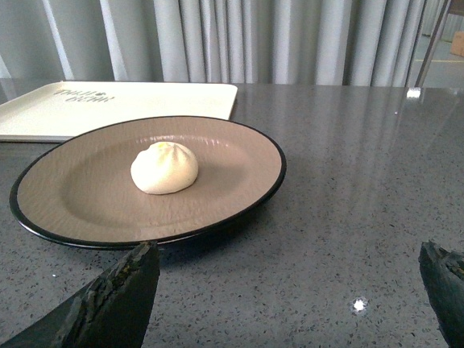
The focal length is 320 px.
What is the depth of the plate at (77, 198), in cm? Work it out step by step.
Real size ≈ 21.1 cm
Edges: (10, 205), (285, 159)
Apparent size = √((285 - 10)² + (205 - 159)²) = 279 px
Distance = focal length · real size / apparent size = 320 · 21.1 / 279 = 24.2 cm
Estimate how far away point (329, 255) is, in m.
0.250
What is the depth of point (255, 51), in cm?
67.4
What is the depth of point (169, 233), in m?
0.204
